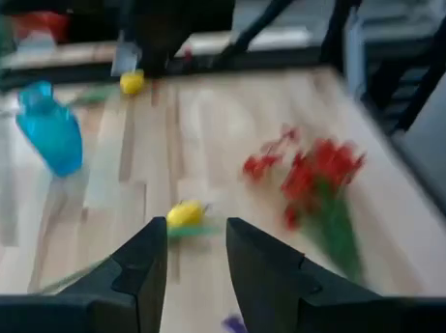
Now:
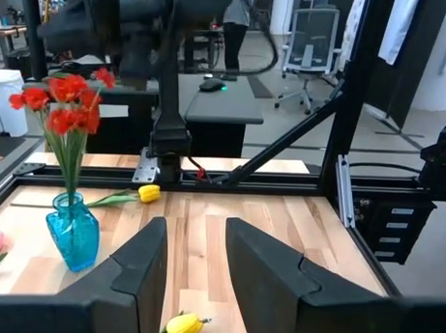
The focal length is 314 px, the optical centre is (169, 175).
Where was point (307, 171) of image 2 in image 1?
[309, 37]
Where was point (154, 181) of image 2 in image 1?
[136, 69]
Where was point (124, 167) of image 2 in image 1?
[101, 61]
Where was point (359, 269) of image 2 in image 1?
[368, 139]
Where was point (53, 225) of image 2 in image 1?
[26, 126]
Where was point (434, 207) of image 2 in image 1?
out of view
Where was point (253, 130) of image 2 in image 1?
[242, 12]
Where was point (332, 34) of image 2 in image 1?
out of view
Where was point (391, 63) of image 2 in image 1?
out of view
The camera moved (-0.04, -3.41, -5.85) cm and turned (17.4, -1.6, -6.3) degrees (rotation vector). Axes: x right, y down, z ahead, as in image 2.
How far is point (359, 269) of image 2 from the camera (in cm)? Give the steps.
Same point in image 1: (368, 139)
Lens distortion: small
Corrected for the turn = (368, 139) rotated by (-17.4, 1.6, 6.3) degrees = (383, 259)
Parallax in x = 383 − 359 = 24 px
Pixels from centre = 383 − 169 = 214 px
Depth = (focal length × move right − pixels from centre × move ahead) / parallax = (314 × (-0.04) − 214 × (-5.85)) / 24 = (-12.56 − (-1251.9)) / 24 = 1239.34 / 24 = 51.6 cm
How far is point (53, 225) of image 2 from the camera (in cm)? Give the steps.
Same point in image 1: (26, 126)
Lens distortion: small
Corrected for the turn = (26, 126) rotated by (-17.4, 1.6, 6.3) degrees = (38, 207)
Parallax in y = 207 − 225 = -18 px
Pixels from centre = 207 − 175 = 32 px
Depth = (focal length × move down − pixels from centre × move ahead) / parallax = (314 × (-3.41) − 32 × (-5.85)) / (-18) = (-1070.74 − (-187.2)) / (-18) = -883.54 / (-18) = 49.1 cm
